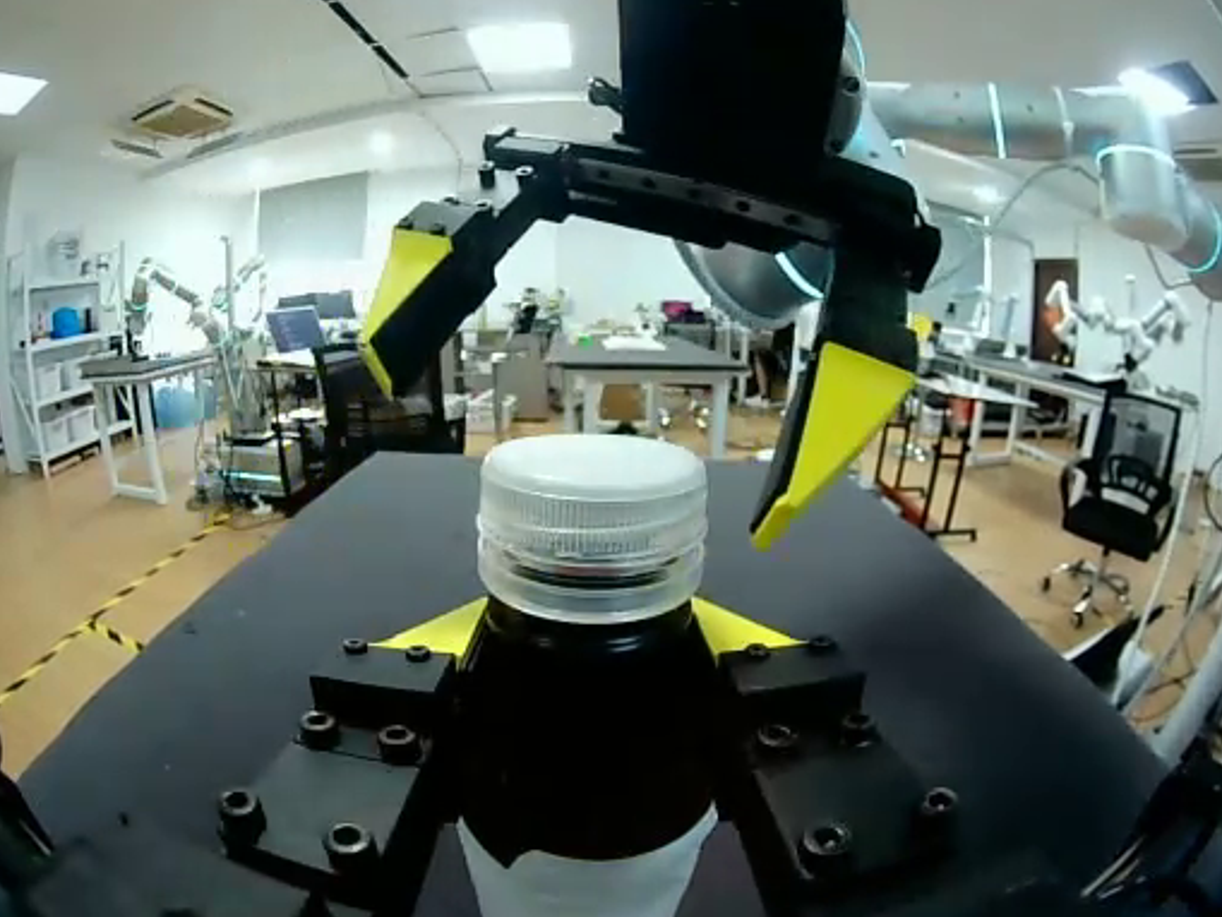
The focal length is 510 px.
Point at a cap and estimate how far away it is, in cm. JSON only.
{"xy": [594, 522], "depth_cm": 8.1}
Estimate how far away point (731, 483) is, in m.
0.635
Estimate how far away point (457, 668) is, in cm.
7.8
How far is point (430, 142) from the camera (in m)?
3.330
